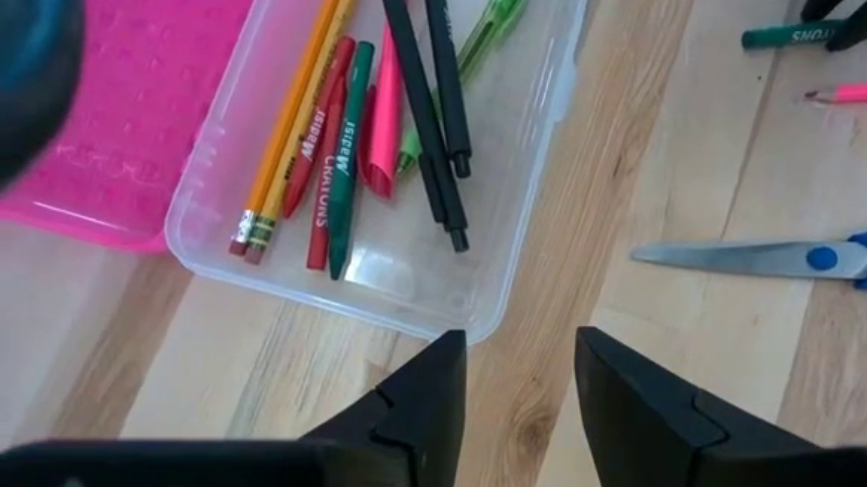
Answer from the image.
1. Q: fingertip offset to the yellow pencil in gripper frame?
97 millimeters left, 44 millimeters up and 128 millimeters forward in the hand's frame.
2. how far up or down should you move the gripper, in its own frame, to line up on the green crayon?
32 millimeters up.
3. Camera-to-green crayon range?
Roughly 205 millimeters from the viewpoint.
